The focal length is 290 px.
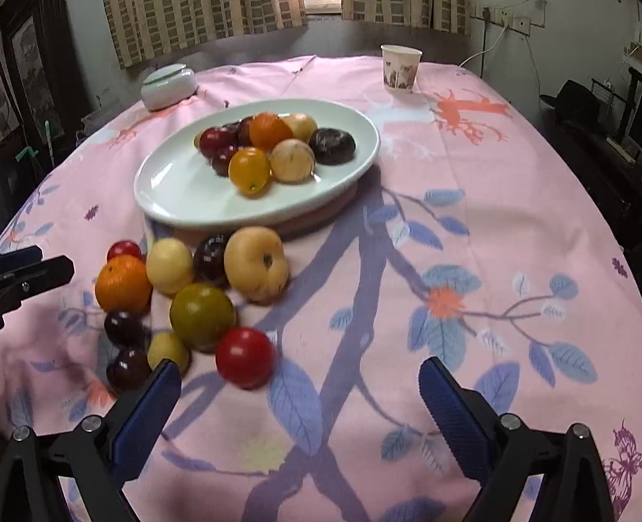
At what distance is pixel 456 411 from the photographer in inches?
3.05

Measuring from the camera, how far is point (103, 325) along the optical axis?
6.94 inches

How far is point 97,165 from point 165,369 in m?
0.479

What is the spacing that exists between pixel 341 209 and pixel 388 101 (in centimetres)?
28.5

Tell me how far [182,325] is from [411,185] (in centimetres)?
22.1

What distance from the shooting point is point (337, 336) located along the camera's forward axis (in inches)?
6.62

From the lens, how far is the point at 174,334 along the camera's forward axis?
0.506 feet

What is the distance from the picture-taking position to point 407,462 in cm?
11.5

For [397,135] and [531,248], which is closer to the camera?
[531,248]

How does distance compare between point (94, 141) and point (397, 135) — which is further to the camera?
point (94, 141)

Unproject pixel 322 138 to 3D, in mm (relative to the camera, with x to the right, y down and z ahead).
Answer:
(3, -122, 274)

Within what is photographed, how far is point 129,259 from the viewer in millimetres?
177

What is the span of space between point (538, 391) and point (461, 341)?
6.2 cm

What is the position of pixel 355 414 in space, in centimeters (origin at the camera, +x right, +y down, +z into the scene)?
(1.9, 8.0, 13.8)

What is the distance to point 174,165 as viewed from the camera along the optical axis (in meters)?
0.304

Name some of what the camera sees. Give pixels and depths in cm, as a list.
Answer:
- red tomato (245, 357): 13.9 cm

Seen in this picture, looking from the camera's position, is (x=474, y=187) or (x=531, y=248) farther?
(x=474, y=187)

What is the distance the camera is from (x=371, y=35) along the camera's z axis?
901 mm
